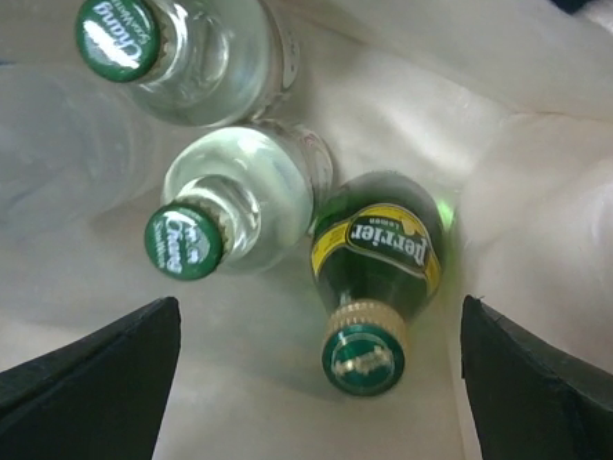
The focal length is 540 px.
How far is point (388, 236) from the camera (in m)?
0.21
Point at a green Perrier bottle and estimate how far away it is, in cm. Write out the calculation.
Position in the image: (378, 232)
Edges: (315, 277), (435, 290)
Size in pixels = sqrt((435 - 315)^2 + (290 - 277)^2) = 121 px
Real size ≈ 4.9 cm
Depth = focal length * real size / size in pixels = 540 * 4.9 / 121 = 21.9 cm
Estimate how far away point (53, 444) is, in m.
0.09
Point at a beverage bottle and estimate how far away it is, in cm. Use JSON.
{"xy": [205, 55], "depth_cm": 19.9}
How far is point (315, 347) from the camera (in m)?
0.24
